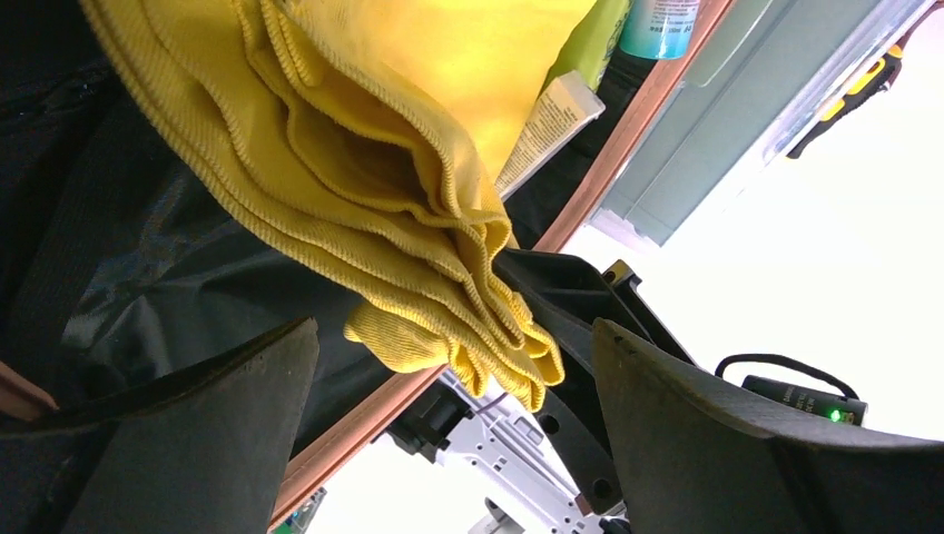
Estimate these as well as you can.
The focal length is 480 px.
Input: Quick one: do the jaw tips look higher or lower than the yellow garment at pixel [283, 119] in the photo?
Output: The jaw tips are lower in the photo.
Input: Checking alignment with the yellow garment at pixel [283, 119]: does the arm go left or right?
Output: Left, judging by the image.
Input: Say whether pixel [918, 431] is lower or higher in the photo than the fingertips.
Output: In the photo, pixel [918, 431] appears lower than the fingertips.
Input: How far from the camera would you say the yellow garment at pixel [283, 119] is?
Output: Depth: 12.7 cm.
